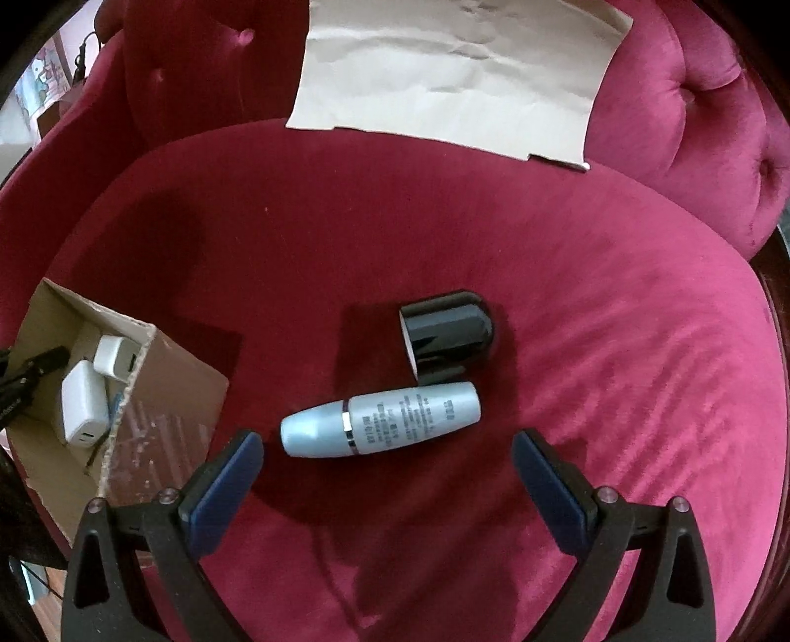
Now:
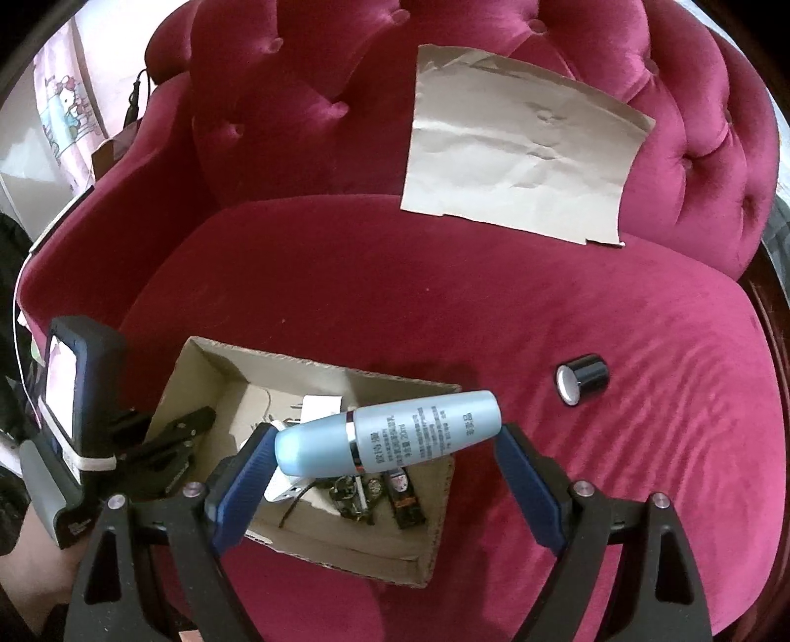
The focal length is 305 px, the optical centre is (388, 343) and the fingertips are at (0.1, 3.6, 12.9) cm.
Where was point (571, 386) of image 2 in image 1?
[409, 346]
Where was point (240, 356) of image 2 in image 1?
[82, 302]
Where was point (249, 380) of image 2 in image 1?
[98, 324]
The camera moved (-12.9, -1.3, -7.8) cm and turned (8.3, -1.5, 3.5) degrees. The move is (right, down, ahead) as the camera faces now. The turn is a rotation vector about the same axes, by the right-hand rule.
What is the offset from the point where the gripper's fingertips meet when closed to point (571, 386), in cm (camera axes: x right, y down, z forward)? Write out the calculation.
Match in image 1: (409, 346)
Lens distortion: too large to triangulate
Depth ≈ 20.8 cm
Right of the camera ≈ 14.4 cm
Down from the camera ≈ 3.4 cm
From the fingertips = (right, down, depth) - fingertips = (14.4, 3.4, 20.8) - (0.1, 3.6, 12.9) = (14.3, -0.2, 7.9) cm
Between the fingers? no
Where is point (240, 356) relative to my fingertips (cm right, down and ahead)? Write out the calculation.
Match in image 1: (82, 302)
Lens distortion: too large to triangulate
Depth ≈ 21.3 cm
Right of the camera ≈ -11.3 cm
Down from the camera ≈ 1.0 cm
From the fingertips = (right, down, depth) - fingertips = (-11.3, 1.0, 21.3) - (0.1, 3.6, 12.9) = (-11.4, -2.6, 8.4) cm
Between the fingers? no
